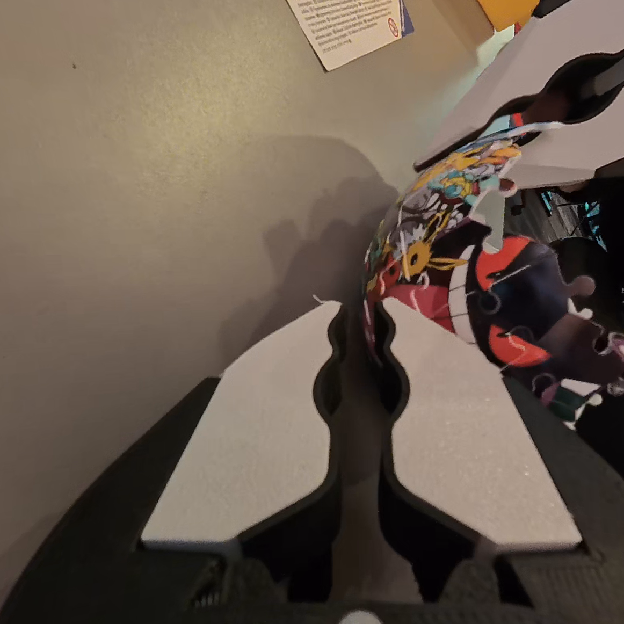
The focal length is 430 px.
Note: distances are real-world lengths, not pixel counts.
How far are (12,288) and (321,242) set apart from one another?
0.12 meters

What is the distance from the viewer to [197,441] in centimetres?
8.1

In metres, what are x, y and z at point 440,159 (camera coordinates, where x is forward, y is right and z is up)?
(0.167, 0.051, 0.059)

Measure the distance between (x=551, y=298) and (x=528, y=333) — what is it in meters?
0.01

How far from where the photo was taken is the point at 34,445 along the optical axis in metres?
0.11

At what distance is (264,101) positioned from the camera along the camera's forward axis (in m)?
0.19

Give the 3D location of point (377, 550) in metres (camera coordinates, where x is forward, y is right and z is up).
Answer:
(0.173, 0.028, -0.100)

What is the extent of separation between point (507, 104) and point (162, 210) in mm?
129

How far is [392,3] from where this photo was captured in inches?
12.28

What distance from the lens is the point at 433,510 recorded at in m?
0.06

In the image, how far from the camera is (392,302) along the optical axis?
120mm

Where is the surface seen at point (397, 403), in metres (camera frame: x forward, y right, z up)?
(0.097, 0.020, -0.021)

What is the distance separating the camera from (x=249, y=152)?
180 mm

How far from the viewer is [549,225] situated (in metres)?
3.21

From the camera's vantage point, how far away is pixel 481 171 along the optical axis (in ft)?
0.45
